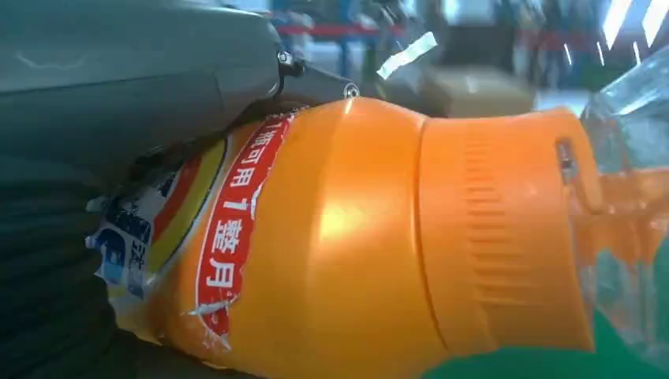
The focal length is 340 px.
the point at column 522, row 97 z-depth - 76 cm
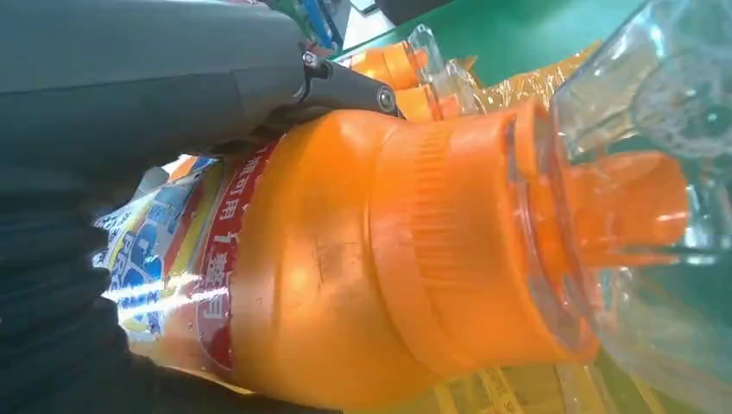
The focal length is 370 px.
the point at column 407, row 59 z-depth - 39 cm
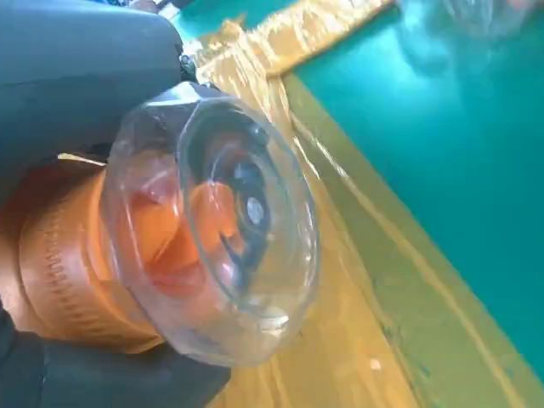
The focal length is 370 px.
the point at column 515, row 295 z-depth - 12 cm
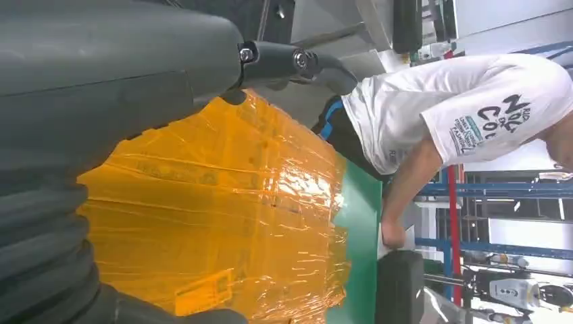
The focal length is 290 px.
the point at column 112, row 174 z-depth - 23 cm
